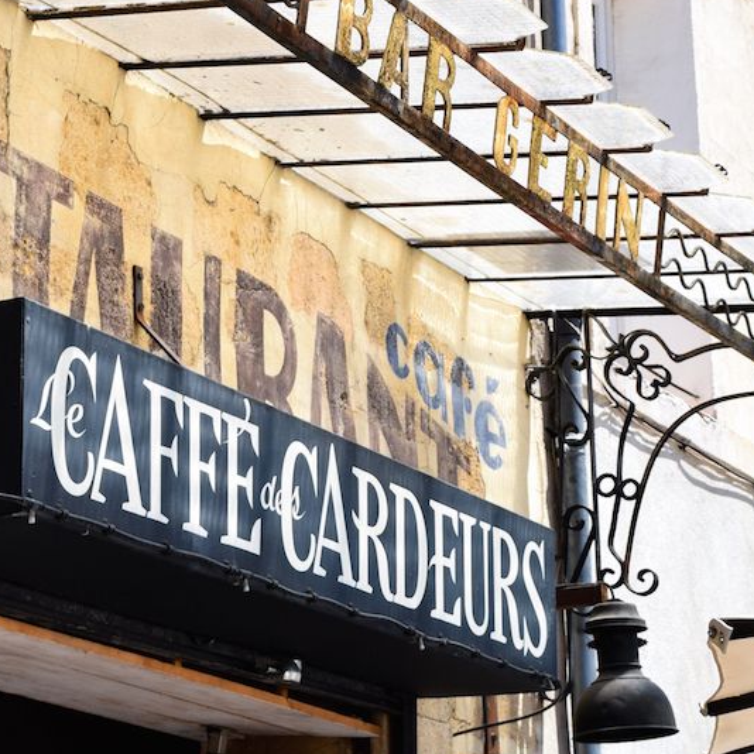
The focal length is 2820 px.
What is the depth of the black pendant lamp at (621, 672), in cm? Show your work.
Edges: (617, 599), (617, 743)
Actual span: about 37.6 cm
Span in pixels = 743 - 599 = 144 px
Depth = focal length * actual span / span in pixels = 2820 * 37.6 / 144 = 736.3 cm
